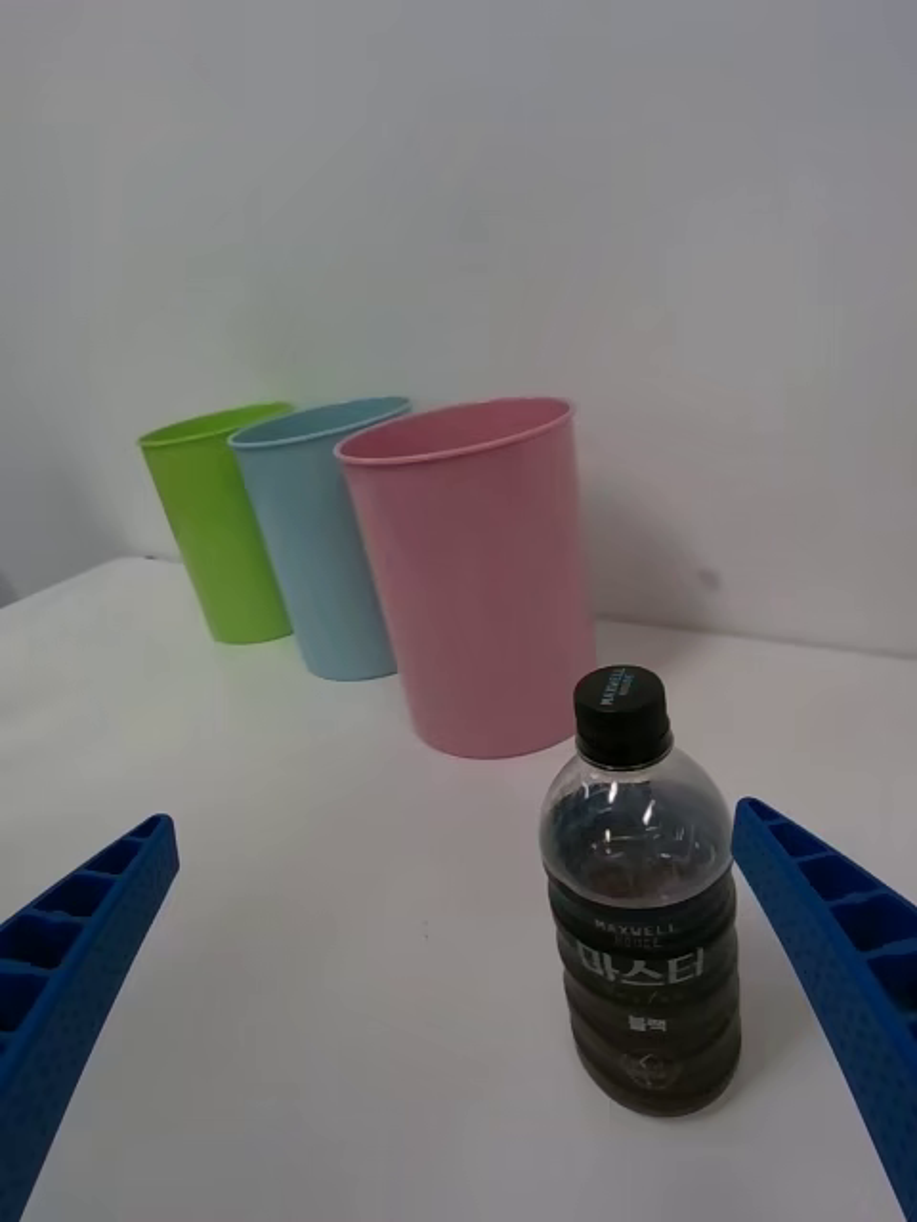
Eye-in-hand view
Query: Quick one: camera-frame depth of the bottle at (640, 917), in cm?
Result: 24.5 centimetres
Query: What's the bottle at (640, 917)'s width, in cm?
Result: 6.4 centimetres
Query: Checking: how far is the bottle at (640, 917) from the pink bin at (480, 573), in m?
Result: 0.261 metres
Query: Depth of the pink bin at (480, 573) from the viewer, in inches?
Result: 18.5 inches
